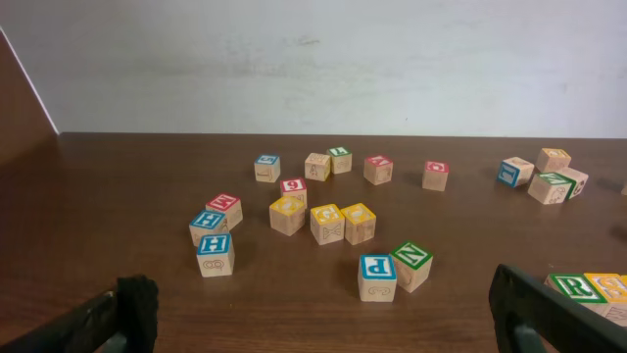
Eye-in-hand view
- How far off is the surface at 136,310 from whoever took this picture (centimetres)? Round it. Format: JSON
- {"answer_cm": 8}
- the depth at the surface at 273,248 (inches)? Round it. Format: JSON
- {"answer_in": 14}
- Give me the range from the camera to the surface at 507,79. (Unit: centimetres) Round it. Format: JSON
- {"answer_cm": 56}
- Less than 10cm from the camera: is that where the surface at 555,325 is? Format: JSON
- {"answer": true}
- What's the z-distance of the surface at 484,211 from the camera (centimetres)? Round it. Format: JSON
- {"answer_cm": 41}
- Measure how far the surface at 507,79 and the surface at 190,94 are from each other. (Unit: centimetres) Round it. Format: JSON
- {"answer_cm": 58}
